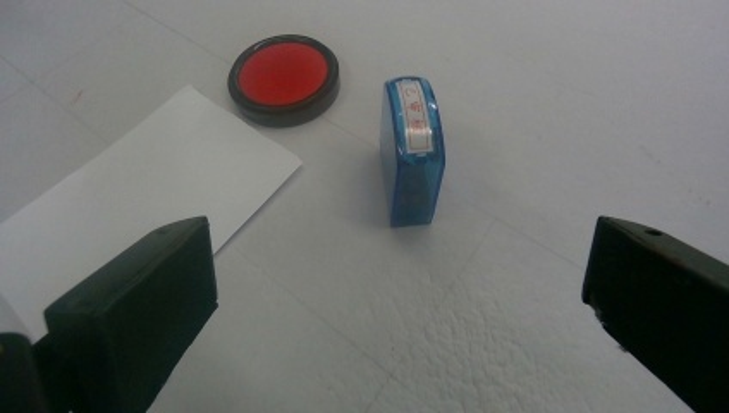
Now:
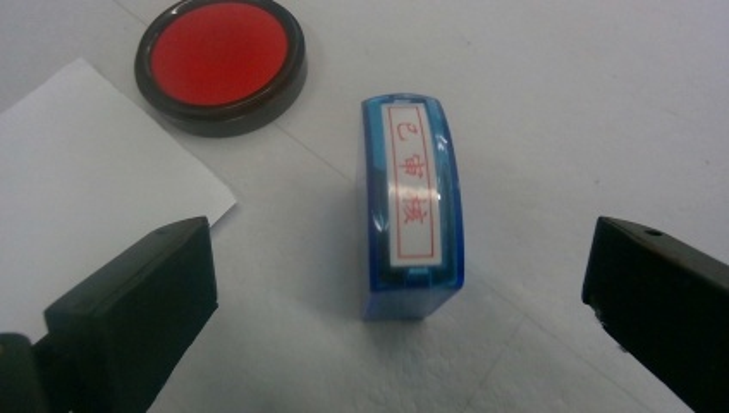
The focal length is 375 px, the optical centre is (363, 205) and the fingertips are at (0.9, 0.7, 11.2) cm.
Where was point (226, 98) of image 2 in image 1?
[289, 100]
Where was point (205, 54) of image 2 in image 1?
[274, 74]
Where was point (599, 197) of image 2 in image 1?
[542, 147]
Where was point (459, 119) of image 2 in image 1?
[445, 105]
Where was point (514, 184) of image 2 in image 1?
[484, 143]
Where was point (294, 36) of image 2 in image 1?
[332, 62]
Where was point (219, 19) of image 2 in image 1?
[281, 53]
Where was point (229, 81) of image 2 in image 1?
[291, 90]
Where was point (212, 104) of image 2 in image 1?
[280, 104]
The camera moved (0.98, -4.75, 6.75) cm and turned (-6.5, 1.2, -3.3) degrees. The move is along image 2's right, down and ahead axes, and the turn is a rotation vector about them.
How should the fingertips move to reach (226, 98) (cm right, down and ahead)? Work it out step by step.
Match in image 1: (289, 100)
Lens distortion: small
Without the rotation = (289, 100) rotated by (6.5, -1.2, 3.3) degrees = (285, 47)
Parallax in x = 285 - 226 = 59 px
Pixels from centre = 285 - 363 = -78 px
Depth = (focal length * move right - pixels from centre * move ahead) / parallax = (375 * 0.98 - (-78) * 6.75) / 59 = (367.5 - (-526.5)) / 59 = 894 / 59 = 15.2 cm
Right of the camera = (x - centre x) * depth / focal length = (226 - 363) * 15.2 / 375 = -5.6 cm
Down from the camera = (y - centre y) * depth / focal length = (98 - 205) * 15.2 / 375 = -4.3 cm
Offset = (right, down, depth) - fingertips = (-5.6, -4.3, 15.2) - (0.9, 0.7, 11.2) = (-6.5, -5.0, 4.0) cm
Between the fingers? no
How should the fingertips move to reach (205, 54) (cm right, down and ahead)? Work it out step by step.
Match in image 1: (274, 74)
Lens distortion: small
Without the rotation = (274, 74) rotated by (6.5, -1.2, 3.3) degrees = (270, 18)
Parallax in x = 270 - 205 = 65 px
Pixels from centre = 270 - 363 = -93 px
Depth = (focal length * move right - pixels from centre * move ahead) / parallax = (375 * 0.98 - (-93) * 6.75) / 65 = (367.5 - (-627.75)) / 65 = 995.25 / 65 = 15.3 cm
Right of the camera = (x - centre x) * depth / focal length = (205 - 363) * 15.3 / 375 = -6.4 cm
Down from the camera = (y - centre y) * depth / focal length = (54 - 205) * 15.3 / 375 = -6.2 cm
Offset = (right, down, depth) - fingertips = (-6.4, -6.2, 15.3) - (0.9, 0.7, 11.2) = (-7.3, -6.9, 4.1) cm
Between the fingers? no
